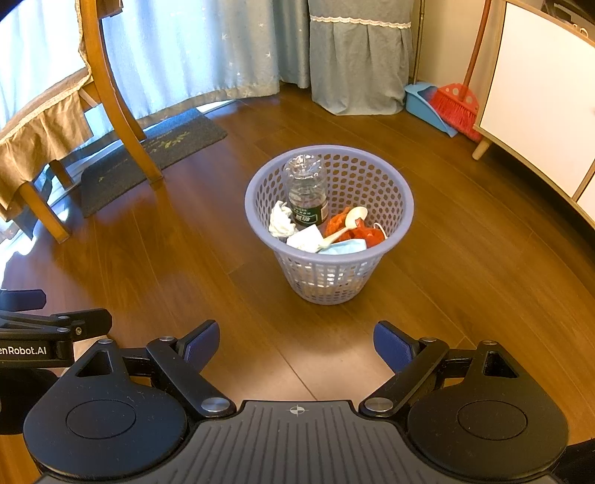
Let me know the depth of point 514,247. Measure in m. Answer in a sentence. From the viewpoint of this photo, point 514,247 is 0.541m away.
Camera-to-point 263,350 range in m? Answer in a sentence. Point 263,350 has a depth from the camera of 0.461m.
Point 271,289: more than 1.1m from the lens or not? No.
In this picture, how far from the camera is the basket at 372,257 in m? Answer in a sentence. Relative to the camera, the basket at 372,257 sits at a depth of 0.326m.
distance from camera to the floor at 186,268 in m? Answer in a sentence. The floor at 186,268 has a depth from the camera of 0.566m.
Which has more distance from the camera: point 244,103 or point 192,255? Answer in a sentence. Between point 244,103 and point 192,255, the one that lies farther from the camera is point 244,103.
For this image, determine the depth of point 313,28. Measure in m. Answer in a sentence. The distance between the lens and point 313,28 is 0.726m.
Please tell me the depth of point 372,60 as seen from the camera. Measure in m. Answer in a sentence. From the lens, point 372,60 is about 0.732m away.
